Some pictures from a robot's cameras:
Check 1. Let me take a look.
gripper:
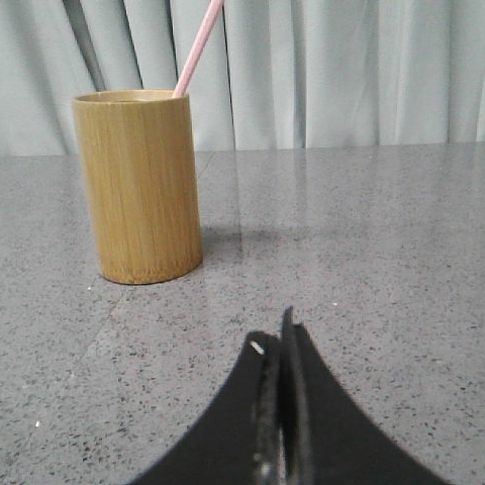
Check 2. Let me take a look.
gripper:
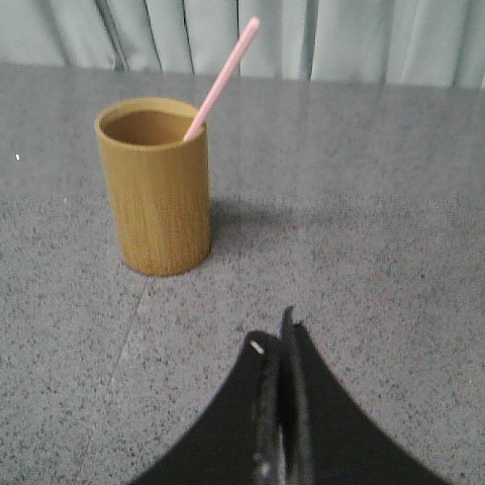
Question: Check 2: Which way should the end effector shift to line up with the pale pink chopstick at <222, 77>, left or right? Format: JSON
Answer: {"value": "left"}

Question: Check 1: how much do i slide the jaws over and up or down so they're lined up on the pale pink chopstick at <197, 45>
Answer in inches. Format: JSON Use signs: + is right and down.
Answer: {"right_in": -2.1, "down_in": -2.7}

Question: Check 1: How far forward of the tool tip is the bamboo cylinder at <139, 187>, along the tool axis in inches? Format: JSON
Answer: {"value_in": 9.1}

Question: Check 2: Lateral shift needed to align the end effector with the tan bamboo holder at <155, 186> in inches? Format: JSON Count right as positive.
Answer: {"right_in": -3.4}

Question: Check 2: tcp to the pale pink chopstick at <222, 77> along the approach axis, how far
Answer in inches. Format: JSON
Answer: {"value_in": 10.1}

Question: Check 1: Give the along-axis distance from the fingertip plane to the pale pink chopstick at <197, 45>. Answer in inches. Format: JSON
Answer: {"value_in": 10.5}

